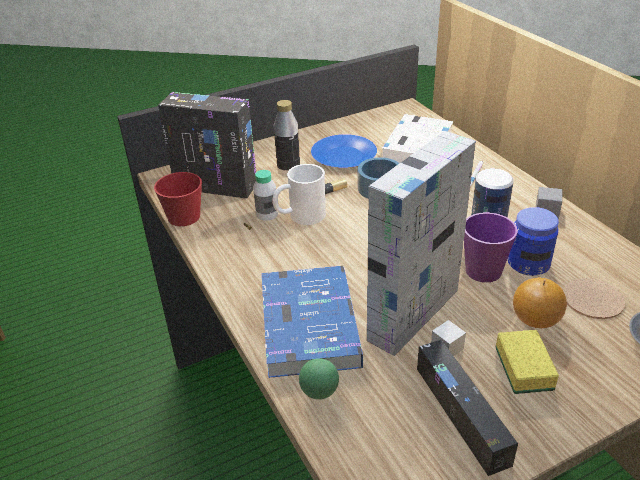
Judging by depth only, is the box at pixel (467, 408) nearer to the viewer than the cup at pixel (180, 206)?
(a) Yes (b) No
a
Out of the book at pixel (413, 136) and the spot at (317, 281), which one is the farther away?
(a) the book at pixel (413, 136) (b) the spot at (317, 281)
a
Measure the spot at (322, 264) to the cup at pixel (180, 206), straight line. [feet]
1 foot
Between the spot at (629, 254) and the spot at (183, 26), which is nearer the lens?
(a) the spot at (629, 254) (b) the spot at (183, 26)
a
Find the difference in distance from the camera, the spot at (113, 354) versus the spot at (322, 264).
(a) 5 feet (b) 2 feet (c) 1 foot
b
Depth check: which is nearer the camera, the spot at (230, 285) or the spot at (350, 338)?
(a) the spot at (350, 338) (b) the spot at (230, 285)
a
